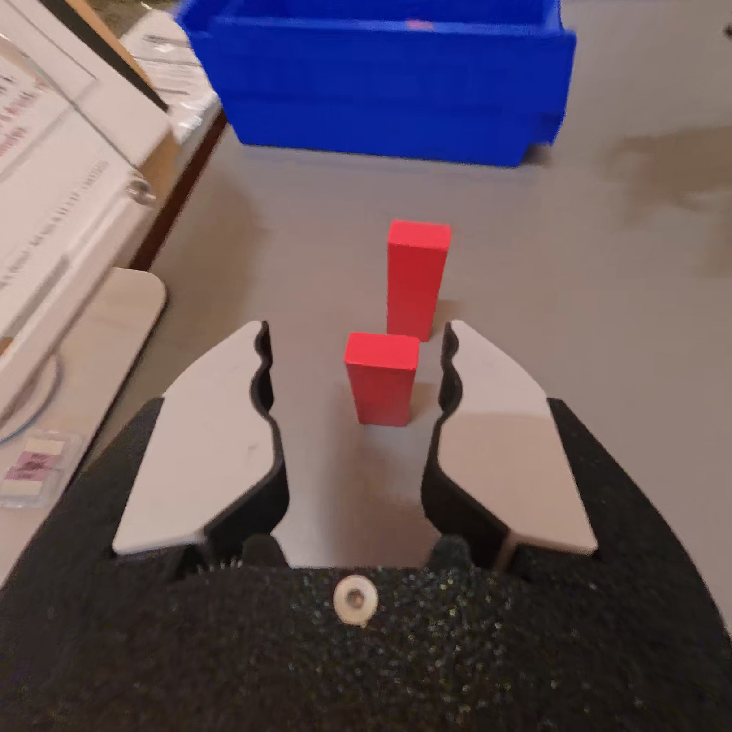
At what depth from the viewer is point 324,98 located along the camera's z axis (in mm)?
284

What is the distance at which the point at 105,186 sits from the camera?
6.59 inches

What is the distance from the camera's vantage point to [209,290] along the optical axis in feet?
0.91

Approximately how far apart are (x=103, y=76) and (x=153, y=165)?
0.04m

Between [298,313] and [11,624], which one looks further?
[298,313]

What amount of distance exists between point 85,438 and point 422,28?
1.121 ft

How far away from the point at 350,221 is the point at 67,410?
0.814ft

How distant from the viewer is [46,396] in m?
0.24

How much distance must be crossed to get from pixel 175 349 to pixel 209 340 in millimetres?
25

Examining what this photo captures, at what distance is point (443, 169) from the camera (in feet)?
1.05

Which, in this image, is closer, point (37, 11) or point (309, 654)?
point (309, 654)

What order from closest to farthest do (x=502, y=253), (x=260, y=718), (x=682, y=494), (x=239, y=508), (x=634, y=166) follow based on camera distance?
(x=260, y=718) < (x=239, y=508) < (x=682, y=494) < (x=502, y=253) < (x=634, y=166)

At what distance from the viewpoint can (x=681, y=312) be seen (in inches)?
9.86

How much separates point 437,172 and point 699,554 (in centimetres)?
31.8

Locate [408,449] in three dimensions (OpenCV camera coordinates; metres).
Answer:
(0.025, 0.050, 0.222)

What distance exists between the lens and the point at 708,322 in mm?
246

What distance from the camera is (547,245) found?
280 millimetres

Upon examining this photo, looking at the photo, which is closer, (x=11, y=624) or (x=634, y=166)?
(x=11, y=624)

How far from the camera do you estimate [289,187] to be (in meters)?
0.32

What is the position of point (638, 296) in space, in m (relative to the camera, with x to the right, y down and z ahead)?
(0.191, -0.049, 0.257)

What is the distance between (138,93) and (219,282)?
0.413 feet

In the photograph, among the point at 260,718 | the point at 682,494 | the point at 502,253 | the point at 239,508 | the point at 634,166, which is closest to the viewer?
the point at 260,718

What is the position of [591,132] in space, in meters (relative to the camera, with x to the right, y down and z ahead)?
(0.208, -0.218, 0.331)
